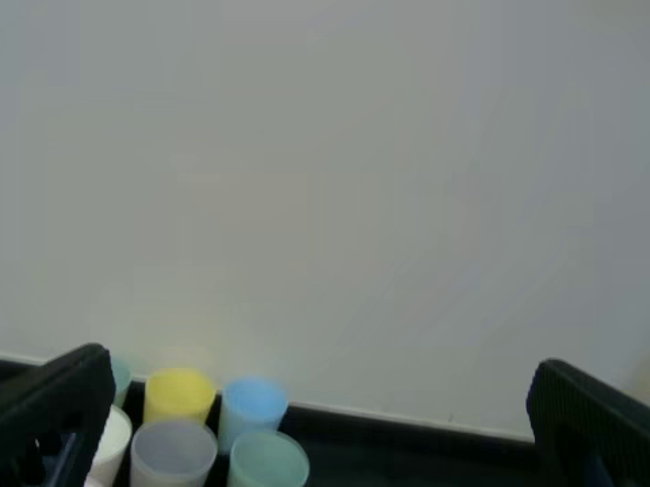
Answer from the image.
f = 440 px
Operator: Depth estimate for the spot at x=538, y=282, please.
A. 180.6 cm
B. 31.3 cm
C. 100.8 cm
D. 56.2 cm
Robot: D.
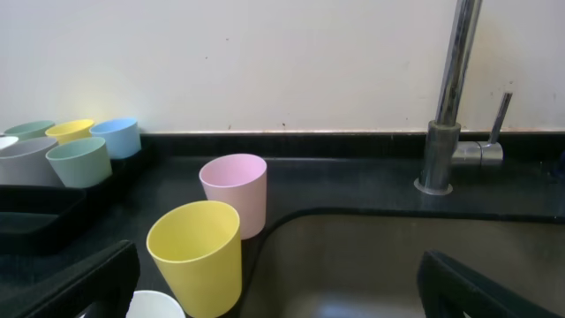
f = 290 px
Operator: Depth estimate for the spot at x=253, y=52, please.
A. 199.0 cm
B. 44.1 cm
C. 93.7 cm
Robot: B.
